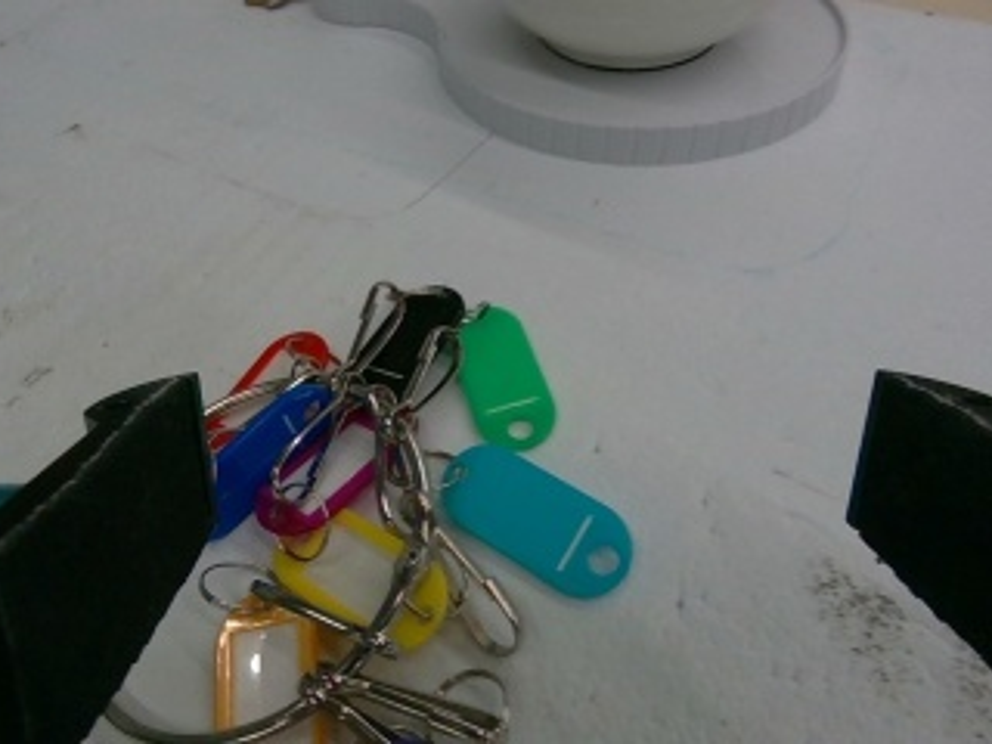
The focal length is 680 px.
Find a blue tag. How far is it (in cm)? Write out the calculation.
Location: (516, 506)
Opposite edges: (450, 464), (625, 576)
Size in the image = √((625 − 450)² + (576 − 464)²) = 208 px
True size ≈ 4.7 cm
Depth = focal length × true size / size in the image = 680 × 4.7 / 208 = 15.4 cm
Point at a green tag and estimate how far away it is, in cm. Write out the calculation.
Location: (506, 392)
Opposite edges: (467, 394), (539, 364)
Size in the image = √((539 − 467)² + (394 − 364)²) = 78 px
True size ≈ 2.1 cm
Depth = focal length × true size / size in the image = 680 × 2.1 / 78 = 18.3 cm
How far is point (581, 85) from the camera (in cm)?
25.7
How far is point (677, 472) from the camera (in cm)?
16.5
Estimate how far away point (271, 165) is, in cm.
26.1
